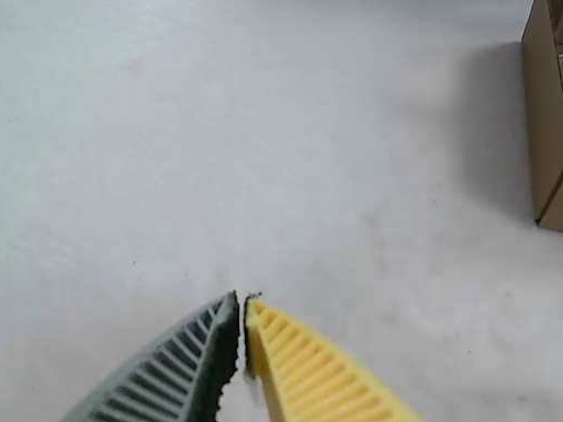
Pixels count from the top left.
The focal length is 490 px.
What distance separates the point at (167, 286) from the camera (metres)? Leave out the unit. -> 0.259
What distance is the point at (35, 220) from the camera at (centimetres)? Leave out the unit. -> 30.0
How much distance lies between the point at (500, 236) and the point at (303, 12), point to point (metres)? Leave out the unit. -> 0.248
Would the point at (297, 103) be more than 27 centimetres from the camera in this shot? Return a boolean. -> True
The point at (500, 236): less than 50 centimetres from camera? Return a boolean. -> True
